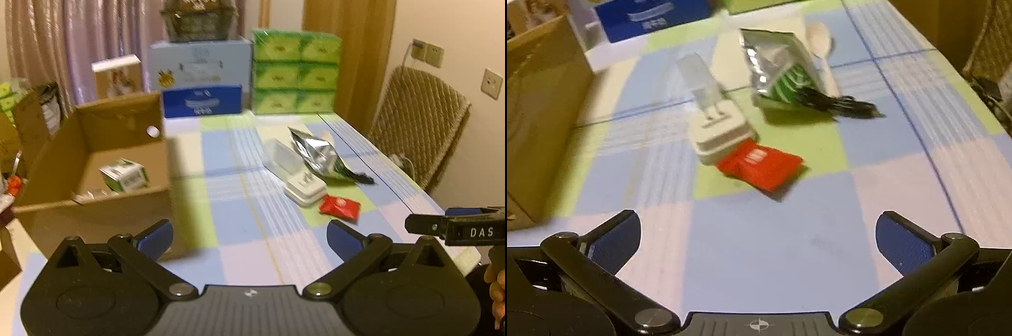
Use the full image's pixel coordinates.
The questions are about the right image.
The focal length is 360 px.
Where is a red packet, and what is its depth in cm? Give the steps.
Pixel: (760, 165)
Edges: (750, 184), (768, 146)
Span in pixels = sqrt((768 - 750)^2 + (184 - 146)^2) = 42 px
Actual span ≈ 3.9 cm
Depth = focal length * actual span / span in pixels = 360 * 3.9 / 42 = 33.4 cm
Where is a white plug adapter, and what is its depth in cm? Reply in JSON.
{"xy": [720, 134], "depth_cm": 35.4}
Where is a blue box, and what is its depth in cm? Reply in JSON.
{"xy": [653, 8], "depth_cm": 64.9}
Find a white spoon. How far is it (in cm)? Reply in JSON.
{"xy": [821, 49], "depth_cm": 47.5}
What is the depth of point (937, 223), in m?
0.248
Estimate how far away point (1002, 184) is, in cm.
25.0
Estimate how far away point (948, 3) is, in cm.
84.6
